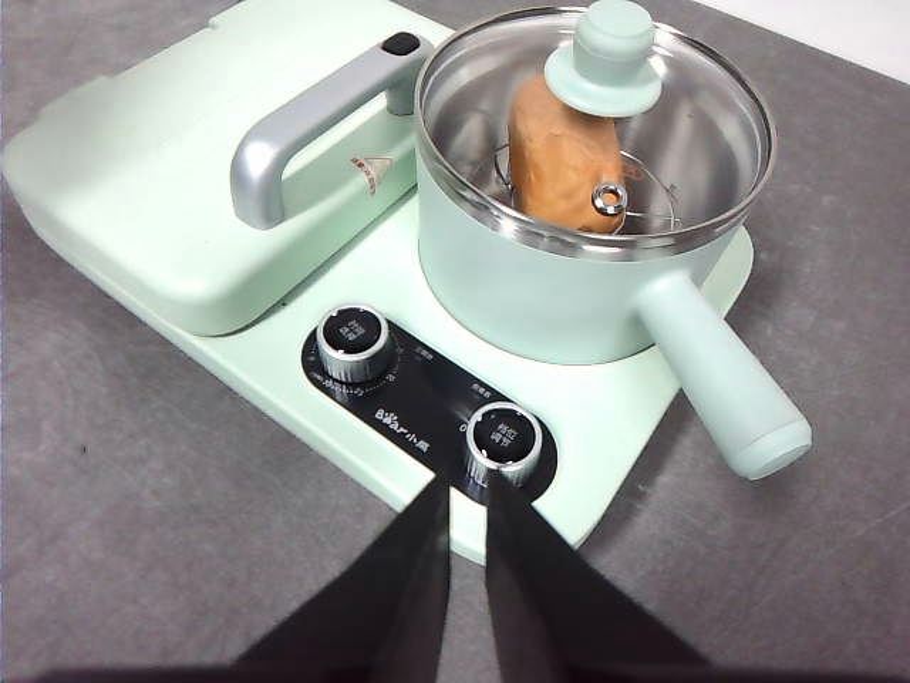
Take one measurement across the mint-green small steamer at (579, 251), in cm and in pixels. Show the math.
Physical span ≈ 14.6 cm
Edge pixels: (424, 271), (733, 233)
Span in pixels = sqrt((733 - 424)^2 + (271 - 233)^2) = 311 px
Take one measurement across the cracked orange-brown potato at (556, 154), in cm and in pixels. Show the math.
Physical span ≈ 5.4 cm
Edge pixels: (509, 154), (620, 154)
Span in pixels = 620 - 509 = 111 px
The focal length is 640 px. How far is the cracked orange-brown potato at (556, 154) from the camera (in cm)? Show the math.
Distance from the camera = focal length * physical span / span in pixels = 640 * 5.4 / 111 = 31.1 cm
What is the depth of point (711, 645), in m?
0.30
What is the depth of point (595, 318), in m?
0.28
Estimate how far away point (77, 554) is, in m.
0.30
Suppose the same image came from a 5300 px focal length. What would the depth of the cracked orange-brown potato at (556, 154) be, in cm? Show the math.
Distance from the camera = focal length * physical span / span in pixels = 5300 * 5.4 / 111 = 257.8 cm
